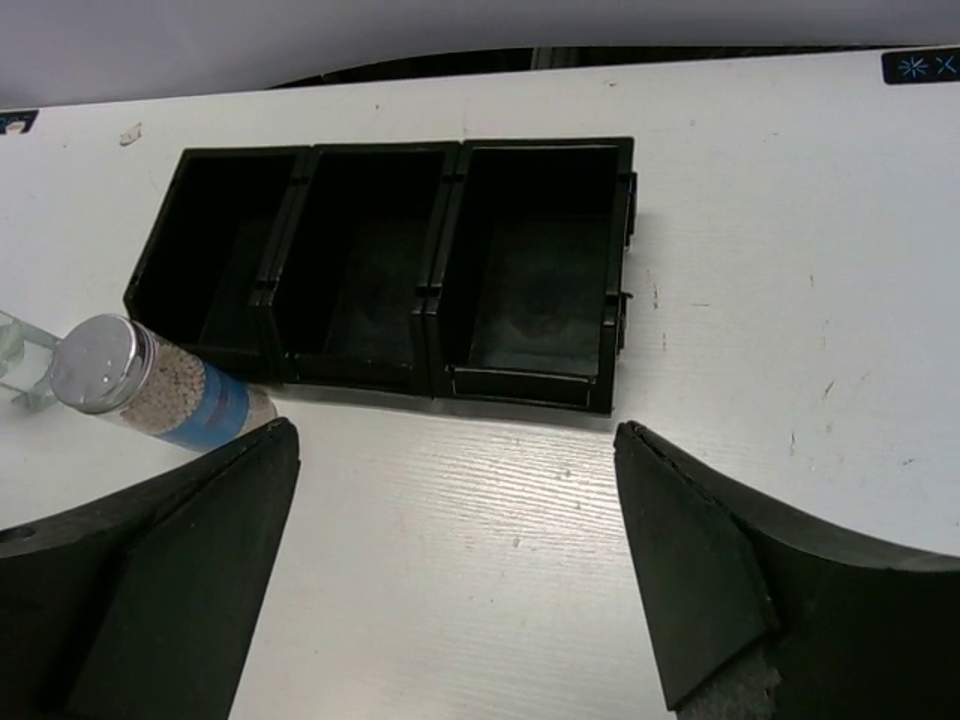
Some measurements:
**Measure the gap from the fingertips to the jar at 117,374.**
0.261 m

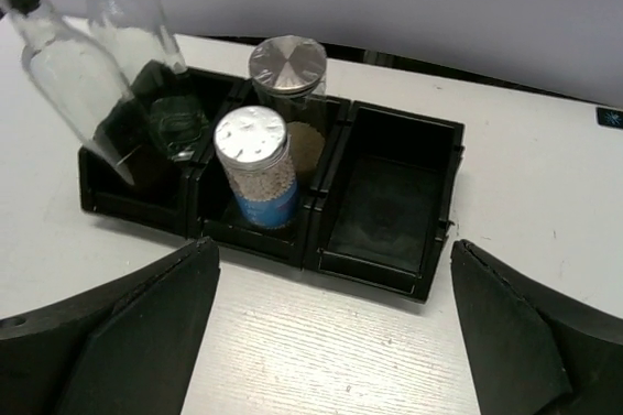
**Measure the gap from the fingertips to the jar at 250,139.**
0.211 m

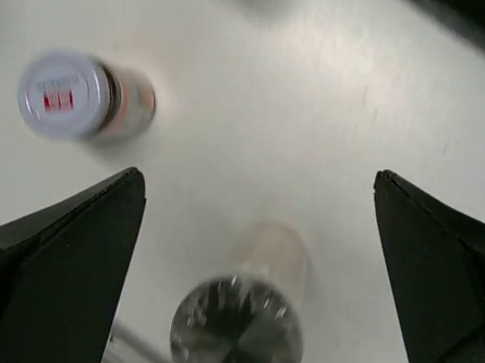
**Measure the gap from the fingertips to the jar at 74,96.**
0.189 m

